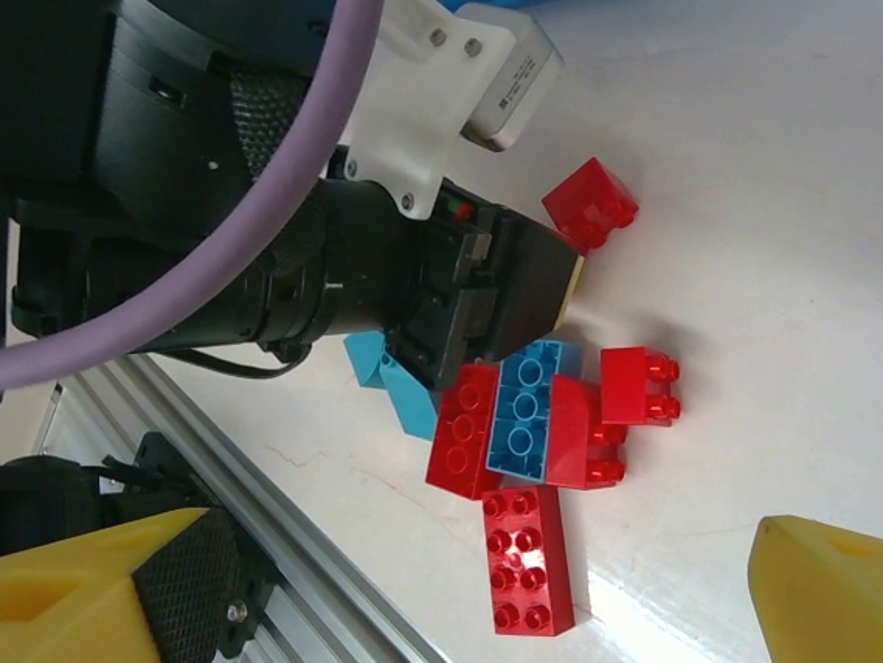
### Check the length of the long red brick.
6.2 cm

### open gripper how much for the long red brick?
3.6 cm

### How much distance separates the camera from the long red brick?
27.3 cm

